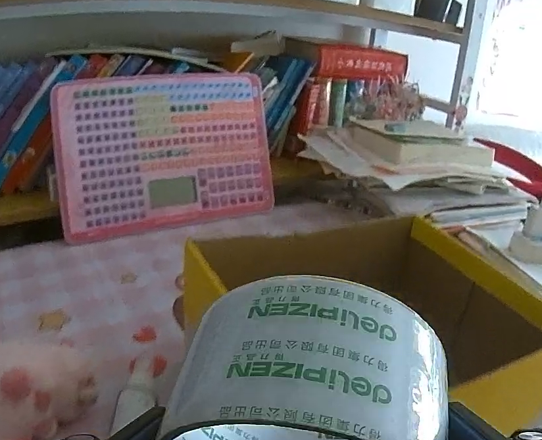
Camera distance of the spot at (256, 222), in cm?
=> about 72.3 centimetres
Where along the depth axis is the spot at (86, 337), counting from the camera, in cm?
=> about 44.4 centimetres
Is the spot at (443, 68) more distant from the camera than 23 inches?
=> yep
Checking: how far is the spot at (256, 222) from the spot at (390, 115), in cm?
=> about 37.0 centimetres
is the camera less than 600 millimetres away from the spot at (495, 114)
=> nope
